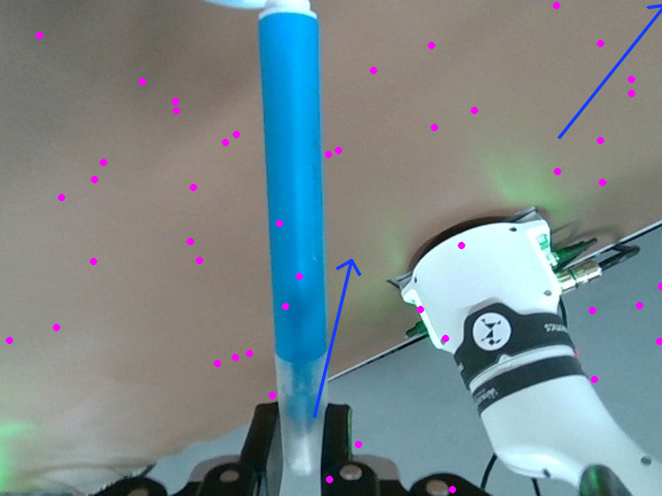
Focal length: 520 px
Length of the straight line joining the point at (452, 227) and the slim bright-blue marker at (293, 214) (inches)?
17.5 inches
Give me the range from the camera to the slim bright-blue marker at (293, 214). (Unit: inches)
5.1 inches
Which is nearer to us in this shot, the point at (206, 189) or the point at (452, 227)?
The point at (206, 189)
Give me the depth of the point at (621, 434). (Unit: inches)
17.9 inches
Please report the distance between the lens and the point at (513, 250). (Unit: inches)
21.5 inches
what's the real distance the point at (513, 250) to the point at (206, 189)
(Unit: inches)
12.8 inches
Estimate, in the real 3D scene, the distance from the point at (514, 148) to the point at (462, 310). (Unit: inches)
6.8 inches
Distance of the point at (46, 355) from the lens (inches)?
22.7 inches
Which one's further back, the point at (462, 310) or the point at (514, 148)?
The point at (462, 310)
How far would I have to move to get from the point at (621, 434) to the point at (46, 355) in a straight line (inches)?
23.3 inches
